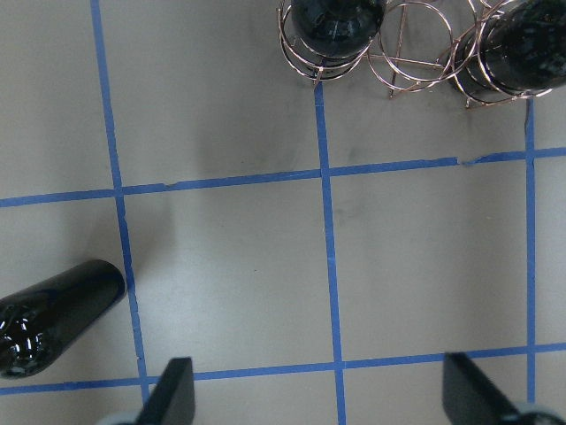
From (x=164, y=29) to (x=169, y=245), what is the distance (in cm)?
24.6

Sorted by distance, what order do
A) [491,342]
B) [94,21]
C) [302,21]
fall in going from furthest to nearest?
[491,342]
[94,21]
[302,21]

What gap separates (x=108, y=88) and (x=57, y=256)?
0.210 m

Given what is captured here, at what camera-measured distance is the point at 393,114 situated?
465mm

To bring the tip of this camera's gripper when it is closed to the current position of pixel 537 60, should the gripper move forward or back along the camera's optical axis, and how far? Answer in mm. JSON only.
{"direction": "forward", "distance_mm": 131}

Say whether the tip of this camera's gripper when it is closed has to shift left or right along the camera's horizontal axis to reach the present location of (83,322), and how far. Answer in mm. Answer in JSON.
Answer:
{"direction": "left", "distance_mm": 208}

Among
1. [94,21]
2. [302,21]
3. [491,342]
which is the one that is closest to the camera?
[302,21]

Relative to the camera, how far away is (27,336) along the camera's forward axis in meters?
0.331

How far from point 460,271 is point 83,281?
1.387ft

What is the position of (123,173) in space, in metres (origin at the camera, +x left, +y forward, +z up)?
(0.193, 0.477, 0.042)

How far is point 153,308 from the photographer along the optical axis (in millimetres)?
499

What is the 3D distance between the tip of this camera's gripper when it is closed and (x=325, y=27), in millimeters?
233

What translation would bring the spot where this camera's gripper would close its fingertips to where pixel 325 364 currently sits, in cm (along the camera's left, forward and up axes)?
(-3.5, 34.6, -13.1)

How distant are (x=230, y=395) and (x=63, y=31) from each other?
47.2cm

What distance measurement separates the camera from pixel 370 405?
1.680 feet

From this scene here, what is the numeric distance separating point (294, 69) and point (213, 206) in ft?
0.594

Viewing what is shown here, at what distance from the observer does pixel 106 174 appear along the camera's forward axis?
0.478 metres

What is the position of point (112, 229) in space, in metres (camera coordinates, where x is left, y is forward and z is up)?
(0.209, 0.486, -0.024)

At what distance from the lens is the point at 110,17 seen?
1.490ft

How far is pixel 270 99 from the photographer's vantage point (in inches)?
18.28

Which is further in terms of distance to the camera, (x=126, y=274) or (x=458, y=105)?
(x=126, y=274)

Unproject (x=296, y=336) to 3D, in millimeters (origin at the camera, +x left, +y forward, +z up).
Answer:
(-10, 501, -156)

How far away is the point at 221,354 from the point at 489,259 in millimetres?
344

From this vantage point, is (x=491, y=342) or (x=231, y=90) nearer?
(x=231, y=90)

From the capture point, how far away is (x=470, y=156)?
1.543 feet

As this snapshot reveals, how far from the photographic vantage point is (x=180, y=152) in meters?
0.473

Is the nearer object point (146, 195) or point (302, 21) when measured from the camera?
point (302, 21)
